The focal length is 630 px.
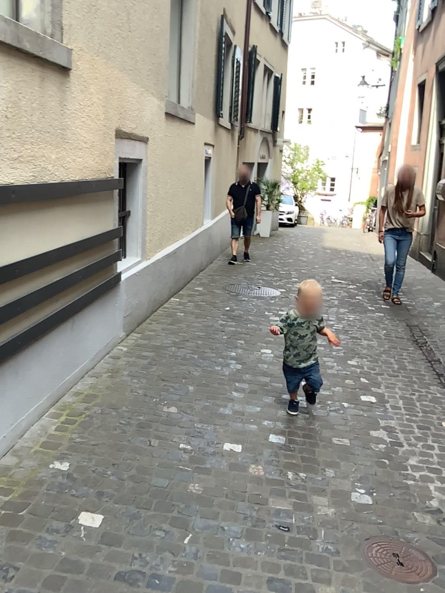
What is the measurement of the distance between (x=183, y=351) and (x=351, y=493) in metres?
2.20

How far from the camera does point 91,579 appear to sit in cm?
219

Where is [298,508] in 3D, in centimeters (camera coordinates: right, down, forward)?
(34, 94, 284)

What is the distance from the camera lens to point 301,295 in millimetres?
3808

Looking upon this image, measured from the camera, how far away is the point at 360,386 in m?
4.55

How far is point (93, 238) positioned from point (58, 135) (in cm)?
90

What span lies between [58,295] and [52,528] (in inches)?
57.7

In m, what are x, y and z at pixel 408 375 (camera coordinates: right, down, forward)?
(1.42, 0.60, 4.88)

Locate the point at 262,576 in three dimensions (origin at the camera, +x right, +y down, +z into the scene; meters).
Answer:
(0.15, 1.01, 2.32)

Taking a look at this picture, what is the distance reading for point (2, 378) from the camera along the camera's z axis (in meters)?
2.87

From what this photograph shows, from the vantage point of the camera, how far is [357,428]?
382cm

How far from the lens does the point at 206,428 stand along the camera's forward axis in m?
3.56

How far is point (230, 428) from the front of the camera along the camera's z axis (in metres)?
3.60

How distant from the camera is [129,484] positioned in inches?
112

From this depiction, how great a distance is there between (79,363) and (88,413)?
453 millimetres

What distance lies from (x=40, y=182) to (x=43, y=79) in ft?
1.71

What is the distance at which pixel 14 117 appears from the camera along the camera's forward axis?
2.85 m

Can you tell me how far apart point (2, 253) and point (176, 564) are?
1.53 meters
